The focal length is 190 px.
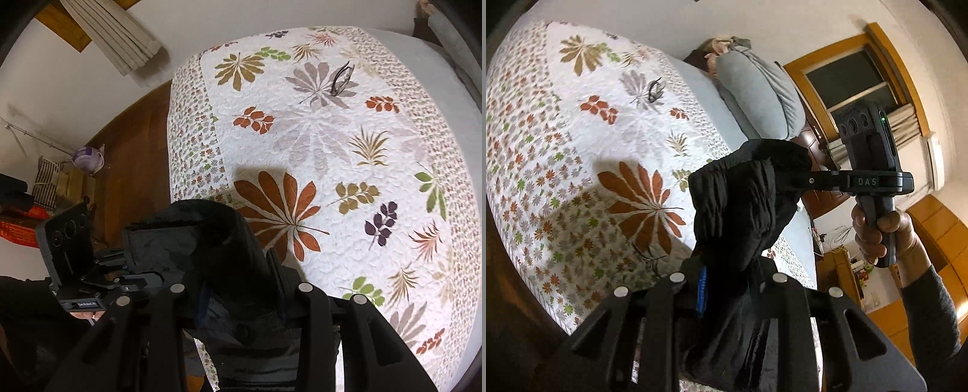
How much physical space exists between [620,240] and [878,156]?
337 millimetres

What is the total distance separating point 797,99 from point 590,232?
4.494 ft

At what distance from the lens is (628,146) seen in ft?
0.959

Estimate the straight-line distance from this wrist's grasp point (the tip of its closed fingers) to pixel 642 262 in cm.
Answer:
17.1

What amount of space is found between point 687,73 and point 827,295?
3.398ft

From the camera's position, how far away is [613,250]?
200 mm

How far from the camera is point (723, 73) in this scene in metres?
1.009

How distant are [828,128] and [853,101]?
0.536m

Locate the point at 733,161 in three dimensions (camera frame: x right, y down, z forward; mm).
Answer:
(4, -30, 149)

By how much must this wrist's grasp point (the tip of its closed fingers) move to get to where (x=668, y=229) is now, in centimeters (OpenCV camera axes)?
(-10.5, 2.0, 18.0)

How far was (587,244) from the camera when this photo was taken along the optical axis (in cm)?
17.2

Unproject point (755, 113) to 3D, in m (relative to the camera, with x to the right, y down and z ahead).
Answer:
(0.172, -0.531, 1.073)

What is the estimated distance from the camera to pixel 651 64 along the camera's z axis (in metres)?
0.476

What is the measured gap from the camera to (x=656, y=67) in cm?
50.3

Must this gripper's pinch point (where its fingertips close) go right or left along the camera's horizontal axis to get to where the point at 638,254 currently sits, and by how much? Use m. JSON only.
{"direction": "left", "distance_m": 0.127}

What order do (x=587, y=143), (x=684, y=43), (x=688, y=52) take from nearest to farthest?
(x=587, y=143) < (x=684, y=43) < (x=688, y=52)

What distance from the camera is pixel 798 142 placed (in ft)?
6.157

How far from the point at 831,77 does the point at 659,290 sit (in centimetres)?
256.1

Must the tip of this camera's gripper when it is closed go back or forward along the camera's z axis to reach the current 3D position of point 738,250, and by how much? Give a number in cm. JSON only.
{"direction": "back", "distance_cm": 2.7}

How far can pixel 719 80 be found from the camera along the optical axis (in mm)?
1071

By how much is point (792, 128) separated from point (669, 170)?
1029 mm

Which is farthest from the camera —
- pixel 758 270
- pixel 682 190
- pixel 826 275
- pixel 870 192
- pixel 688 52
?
pixel 826 275

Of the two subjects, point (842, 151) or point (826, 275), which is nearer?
point (842, 151)

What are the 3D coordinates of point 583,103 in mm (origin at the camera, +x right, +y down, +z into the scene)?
(-248, -162, 213)

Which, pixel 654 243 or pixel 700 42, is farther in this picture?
pixel 700 42

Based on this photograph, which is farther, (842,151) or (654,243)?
(842,151)

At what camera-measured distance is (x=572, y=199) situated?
0.563 feet
